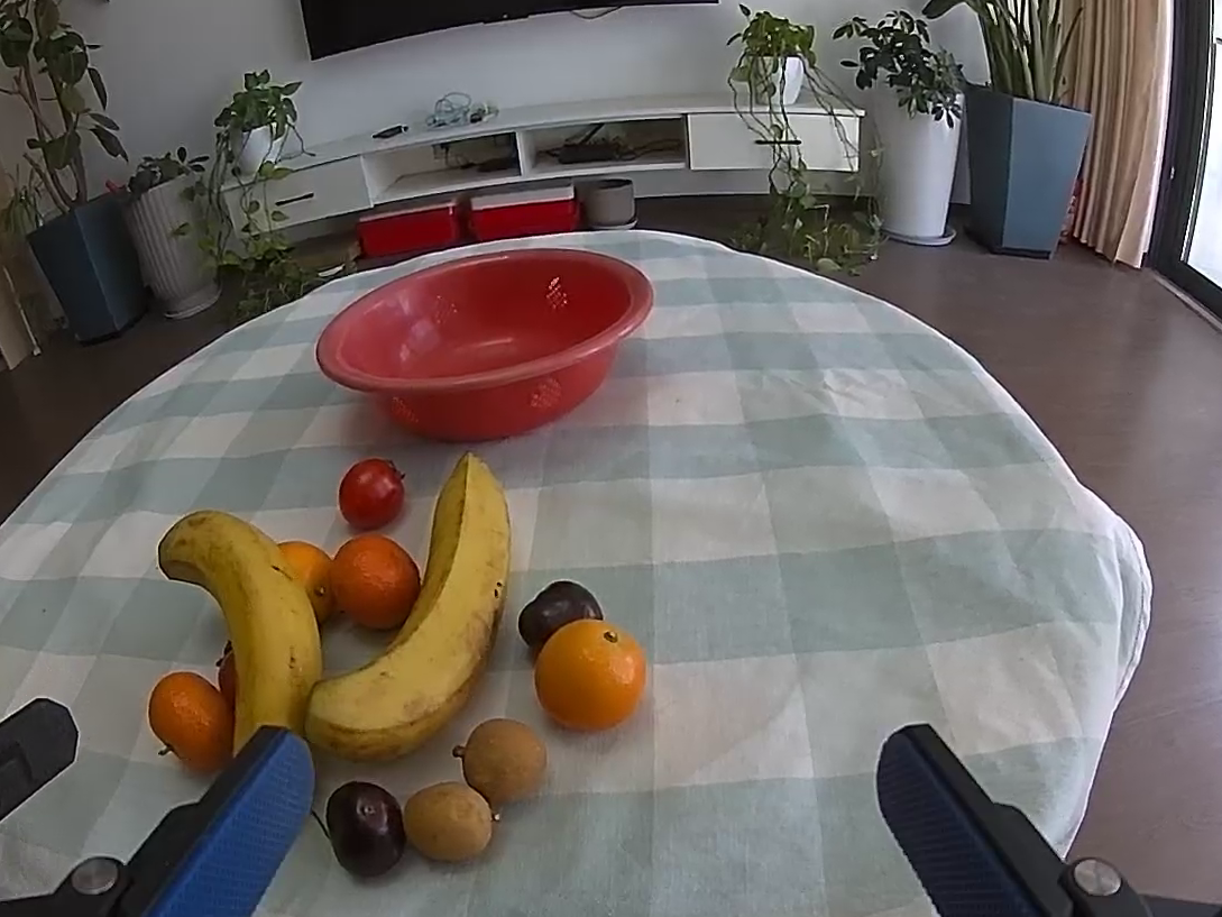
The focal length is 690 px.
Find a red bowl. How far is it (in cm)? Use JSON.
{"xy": [493, 345], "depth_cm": 43.0}
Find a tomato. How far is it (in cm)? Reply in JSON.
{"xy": [368, 487], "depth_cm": 29.2}
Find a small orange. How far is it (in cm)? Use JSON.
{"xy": [187, 709], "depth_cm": 19.4}
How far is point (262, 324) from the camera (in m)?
0.522
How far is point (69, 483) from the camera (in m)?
0.362
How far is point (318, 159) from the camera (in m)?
1.812
